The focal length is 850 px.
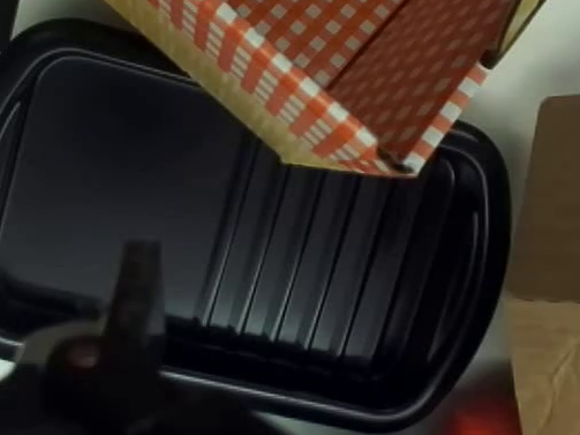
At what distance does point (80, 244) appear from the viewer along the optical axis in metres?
0.395

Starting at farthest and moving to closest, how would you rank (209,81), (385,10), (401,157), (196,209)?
(196,209) > (385,10) > (209,81) > (401,157)

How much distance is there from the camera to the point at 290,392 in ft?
1.334

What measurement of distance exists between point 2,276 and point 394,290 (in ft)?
0.626

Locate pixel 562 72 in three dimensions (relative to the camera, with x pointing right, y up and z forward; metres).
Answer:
(0.132, 0.071, 0.420)

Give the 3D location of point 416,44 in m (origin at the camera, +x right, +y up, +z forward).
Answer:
(0.047, 0.065, 0.316)

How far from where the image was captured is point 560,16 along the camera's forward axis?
413mm

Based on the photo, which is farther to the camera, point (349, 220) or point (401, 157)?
point (349, 220)

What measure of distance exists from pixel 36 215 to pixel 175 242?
67 millimetres

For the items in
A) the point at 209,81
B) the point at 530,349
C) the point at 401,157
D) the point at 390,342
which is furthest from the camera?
the point at 390,342

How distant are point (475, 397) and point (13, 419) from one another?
36.1 cm

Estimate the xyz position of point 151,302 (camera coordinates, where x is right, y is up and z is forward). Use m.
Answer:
(-0.022, -0.014, 0.134)

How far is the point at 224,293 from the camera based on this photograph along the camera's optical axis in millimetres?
414

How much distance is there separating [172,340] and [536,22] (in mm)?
233

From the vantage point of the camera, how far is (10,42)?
14.60 inches

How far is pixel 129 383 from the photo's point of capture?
110mm

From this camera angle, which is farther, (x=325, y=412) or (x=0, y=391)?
(x=325, y=412)

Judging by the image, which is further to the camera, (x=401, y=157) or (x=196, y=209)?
(x=196, y=209)

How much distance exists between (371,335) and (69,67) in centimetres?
19.8

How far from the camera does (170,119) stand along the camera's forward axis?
0.389m

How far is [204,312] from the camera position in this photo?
0.415m

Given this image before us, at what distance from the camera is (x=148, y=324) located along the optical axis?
0.129 meters
